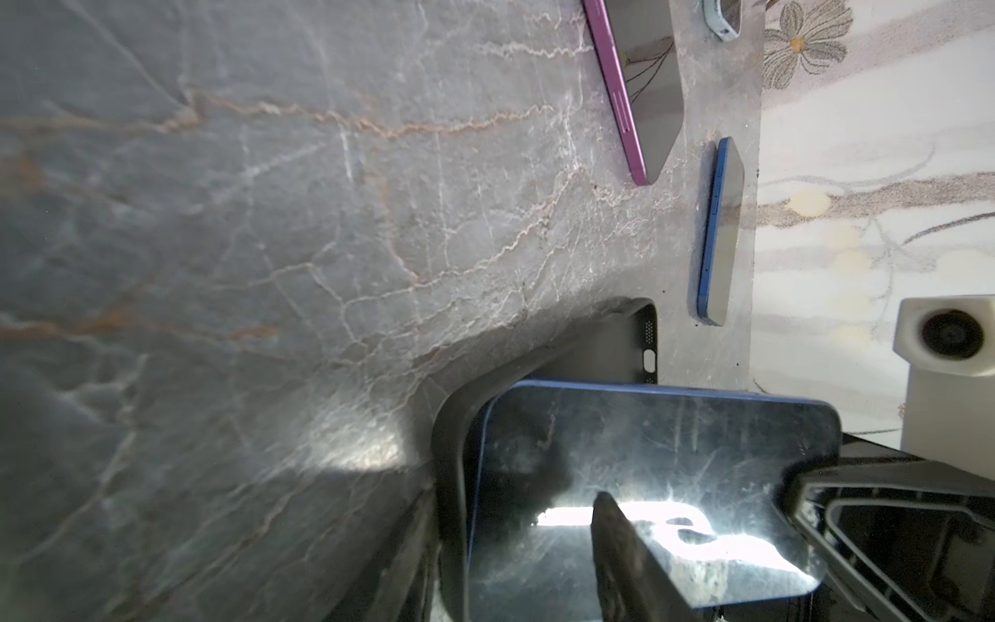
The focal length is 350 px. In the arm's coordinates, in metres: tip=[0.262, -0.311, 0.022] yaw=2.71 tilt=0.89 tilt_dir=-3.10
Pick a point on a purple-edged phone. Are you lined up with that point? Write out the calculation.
Purple-edged phone: pixel (630, 24)
Spot straight below the gripper: (491, 498)
Offset right in the picture ~ 0.091 m
Offset up in the picture ~ 0.159 m
Picture right, in the arm's axes = (cos(yaw), sin(yaw)) = (cos(2.71), sin(2.71)) = (-0.908, 0.418)
Picture up, in the arm's axes = (-sin(yaw), cos(yaw)) = (-0.418, -0.908)
Move = offset right * picture right + offset up * picture up = 0.091 * (-0.908, 0.418) + 0.159 * (-0.418, -0.908) = (-0.149, -0.106) m
Goal = tip + move = (0.262, -0.311) + (-0.149, -0.106) = (0.113, -0.417) m
Length of the move = sqrt((-0.149)**2 + (-0.106)**2) = 0.183 m
Lined up (within 0.02 m)? 0.183 >= 0.02, so no
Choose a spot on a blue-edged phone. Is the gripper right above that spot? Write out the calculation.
Blue-edged phone: pixel (730, 173)
Spot straight below the gripper: (491, 498)
Offset right in the picture ~ 0.294 m
Offset up in the picture ~ 0.136 m
Picture right, in the arm's axes = (cos(yaw), sin(yaw)) = (cos(2.71), sin(2.71)) = (-0.908, 0.418)
Picture up, in the arm's axes = (-sin(yaw), cos(yaw)) = (-0.418, -0.908)
Move = offset right * picture right + offset up * picture up = 0.294 * (-0.908, 0.418) + 0.136 * (-0.418, -0.908) = (-0.324, -0.001) m
Goal = tip + move = (0.262, -0.311) + (-0.324, -0.001) = (-0.062, -0.312) m
Length of the move = sqrt((-0.324)**2 + (-0.001)**2) = 0.324 m
Lined up (within 0.02 m)? 0.324 >= 0.02, so no
